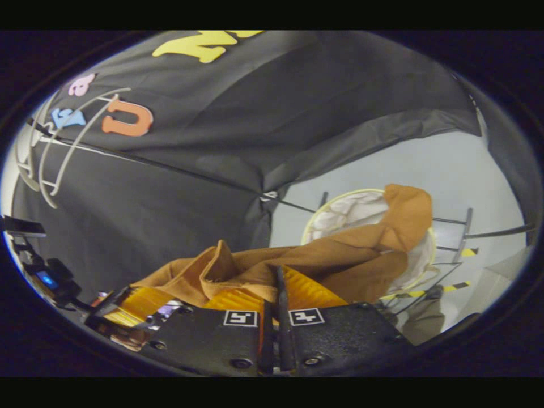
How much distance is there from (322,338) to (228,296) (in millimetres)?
63

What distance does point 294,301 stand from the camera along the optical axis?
87mm

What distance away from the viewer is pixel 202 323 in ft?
0.193

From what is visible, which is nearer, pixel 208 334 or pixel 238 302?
pixel 208 334

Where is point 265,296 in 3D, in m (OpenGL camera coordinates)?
(-0.004, -0.061, -0.094)

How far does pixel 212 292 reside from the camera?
10.1cm

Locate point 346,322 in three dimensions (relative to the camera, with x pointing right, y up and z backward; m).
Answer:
(0.033, -0.058, -0.059)

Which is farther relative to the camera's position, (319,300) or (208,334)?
(319,300)

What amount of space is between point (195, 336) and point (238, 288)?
0.176 feet

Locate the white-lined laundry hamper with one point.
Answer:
(341,212)

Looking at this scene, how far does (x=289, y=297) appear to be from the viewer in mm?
91

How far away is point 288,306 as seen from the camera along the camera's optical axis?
8.2 centimetres

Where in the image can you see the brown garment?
[358, 255]

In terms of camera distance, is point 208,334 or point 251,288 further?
point 251,288

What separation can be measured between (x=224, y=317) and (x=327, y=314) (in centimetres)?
4.7

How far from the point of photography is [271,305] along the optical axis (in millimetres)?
88

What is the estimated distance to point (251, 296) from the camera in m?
0.095

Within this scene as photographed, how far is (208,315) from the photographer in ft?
0.213

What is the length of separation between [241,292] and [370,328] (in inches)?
3.07
